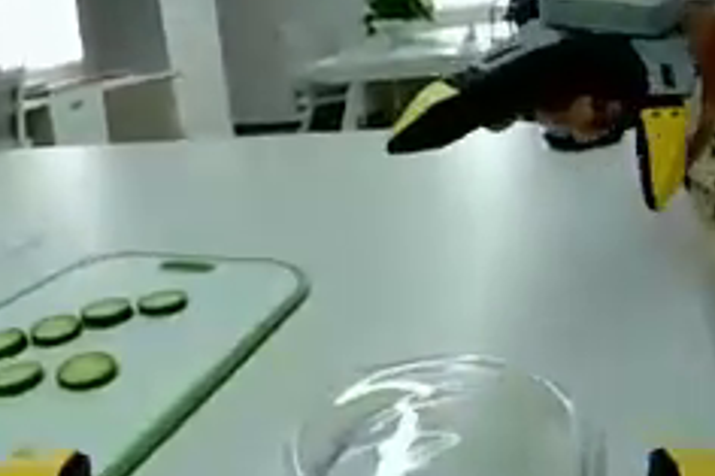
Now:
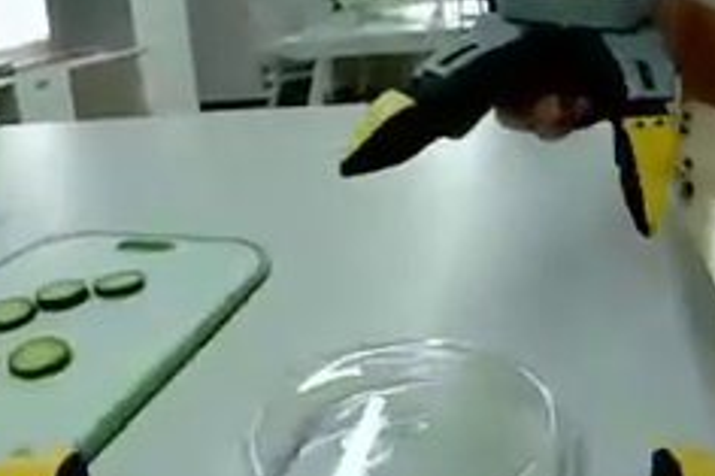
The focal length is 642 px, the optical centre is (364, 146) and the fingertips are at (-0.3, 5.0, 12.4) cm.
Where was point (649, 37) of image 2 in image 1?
[677, 42]
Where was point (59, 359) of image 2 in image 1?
[105, 373]
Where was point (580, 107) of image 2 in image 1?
[612, 111]
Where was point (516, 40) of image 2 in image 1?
[555, 44]
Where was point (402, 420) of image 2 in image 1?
[435, 432]
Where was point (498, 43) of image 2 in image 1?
[539, 45]
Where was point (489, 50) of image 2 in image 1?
[530, 50]
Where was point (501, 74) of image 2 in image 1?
[539, 75]
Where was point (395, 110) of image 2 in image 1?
[438, 99]
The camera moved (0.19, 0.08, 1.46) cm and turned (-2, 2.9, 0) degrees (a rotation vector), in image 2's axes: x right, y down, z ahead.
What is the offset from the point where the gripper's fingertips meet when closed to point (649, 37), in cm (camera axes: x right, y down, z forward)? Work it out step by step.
Match in image 1: (677, 42)
Lens distortion: too large to triangulate
Depth: about 29.2 cm
Right of the camera: about 14.1 cm
Down from the camera: about -5.3 cm
Offset = (right, down, depth) - fingertips = (14.1, -5.3, 29.2) - (-0.3, 5.0, 12.4) = (14.4, -10.3, 16.8) cm
If I closed now, would that point be between the fingertips? no
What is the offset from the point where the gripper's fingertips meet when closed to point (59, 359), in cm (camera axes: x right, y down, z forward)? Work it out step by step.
Match in image 1: (105, 373)
Lens distortion: too large to triangulate
Depth: about 26.6 cm
Right of the camera: about -14.4 cm
Down from the camera: about 10.0 cm
Offset = (right, down, depth) - fingertips = (-14.4, 10.0, 26.6) - (-0.3, 5.0, 12.4) = (-14.1, 5.0, 14.2) cm
If I closed now, would that point be between the fingertips? no
